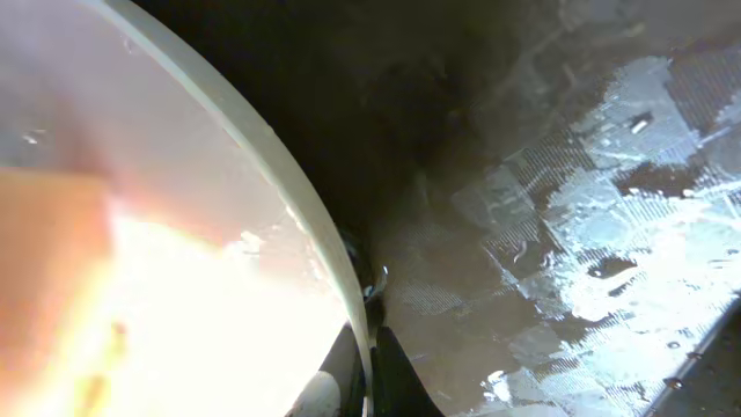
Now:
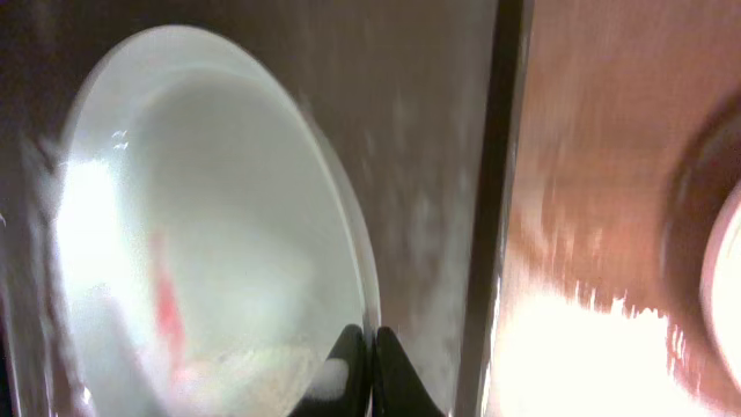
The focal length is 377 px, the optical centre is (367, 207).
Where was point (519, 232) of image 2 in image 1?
out of view
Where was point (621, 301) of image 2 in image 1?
out of view
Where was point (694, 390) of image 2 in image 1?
out of view
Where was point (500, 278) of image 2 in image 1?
out of view
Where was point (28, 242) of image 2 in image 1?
out of view
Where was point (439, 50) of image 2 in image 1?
out of view
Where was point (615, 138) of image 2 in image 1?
out of view
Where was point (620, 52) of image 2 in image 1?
out of view
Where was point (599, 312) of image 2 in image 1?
out of view
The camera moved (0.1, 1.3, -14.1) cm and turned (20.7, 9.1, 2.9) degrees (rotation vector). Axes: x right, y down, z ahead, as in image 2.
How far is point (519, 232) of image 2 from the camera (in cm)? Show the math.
Match in image 1: out of view, so can't triangulate
Estimated depth ≈ 21.1 cm
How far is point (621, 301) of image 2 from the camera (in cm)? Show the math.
Match in image 1: out of view, so can't triangulate
Estimated depth ≈ 21.2 cm
